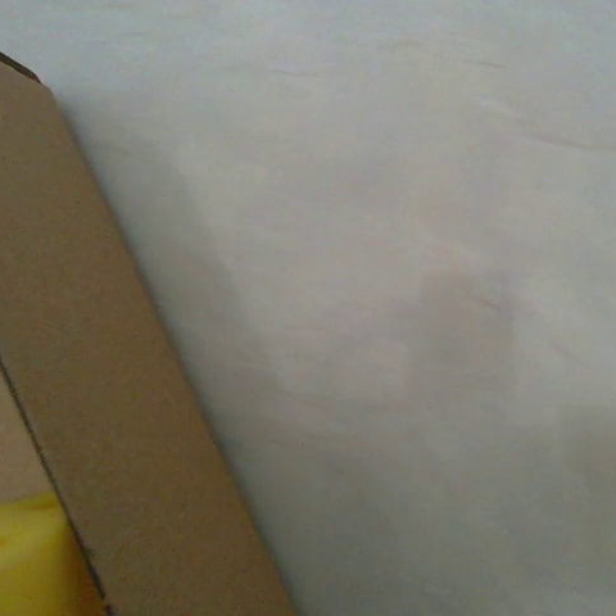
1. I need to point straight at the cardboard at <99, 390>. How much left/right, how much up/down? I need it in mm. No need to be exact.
50 millimeters left, then 20 millimeters up
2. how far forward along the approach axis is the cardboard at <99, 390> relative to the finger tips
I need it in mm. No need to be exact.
around 5 millimeters
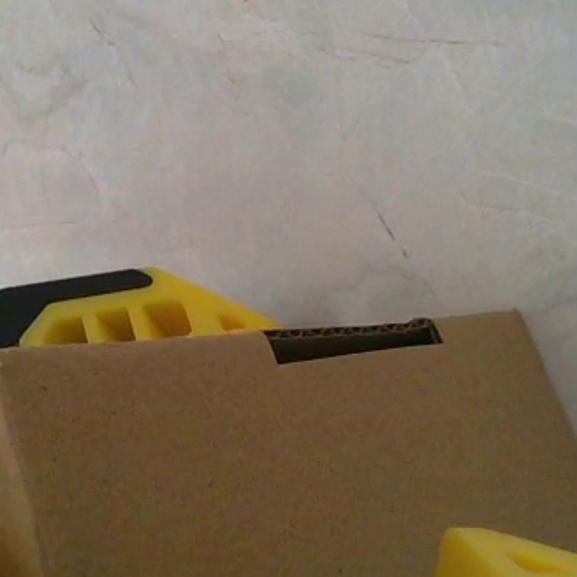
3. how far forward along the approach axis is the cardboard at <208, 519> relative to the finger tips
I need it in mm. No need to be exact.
around 11 millimeters
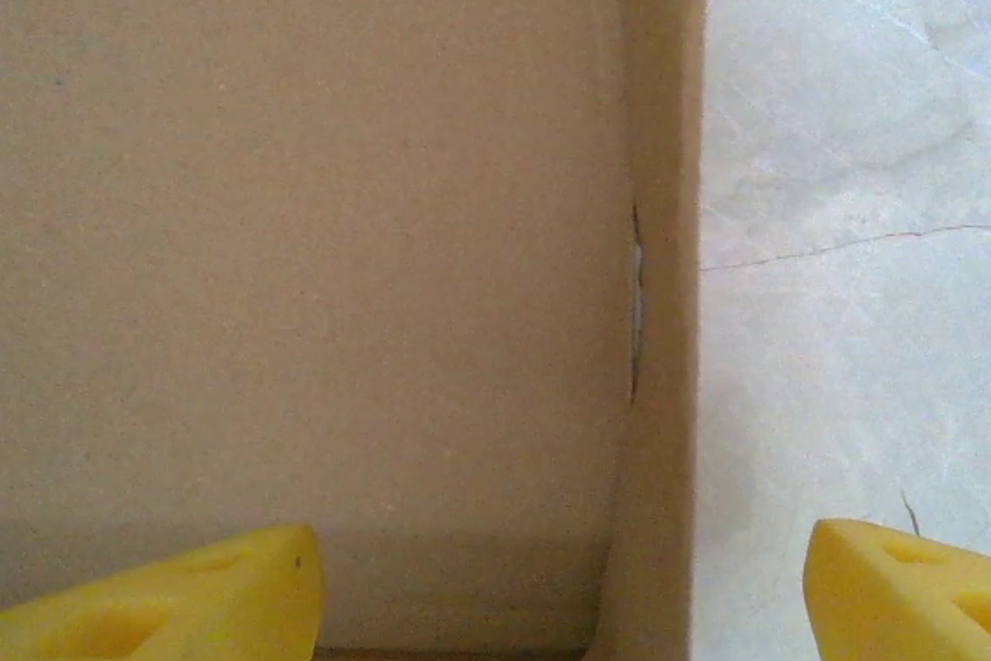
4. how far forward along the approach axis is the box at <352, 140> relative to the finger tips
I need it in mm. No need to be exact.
around 88 millimeters
